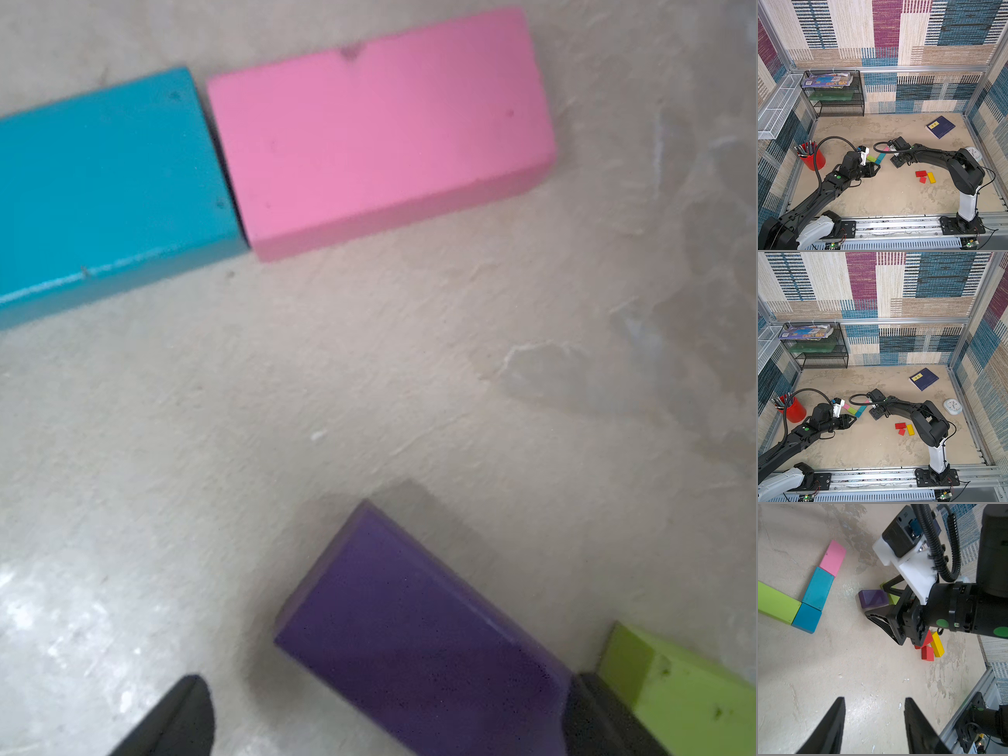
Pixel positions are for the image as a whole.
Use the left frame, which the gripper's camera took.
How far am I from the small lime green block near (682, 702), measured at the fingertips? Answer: That's about 60 millimetres.
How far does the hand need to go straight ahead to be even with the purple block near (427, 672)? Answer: Approx. 6 millimetres.
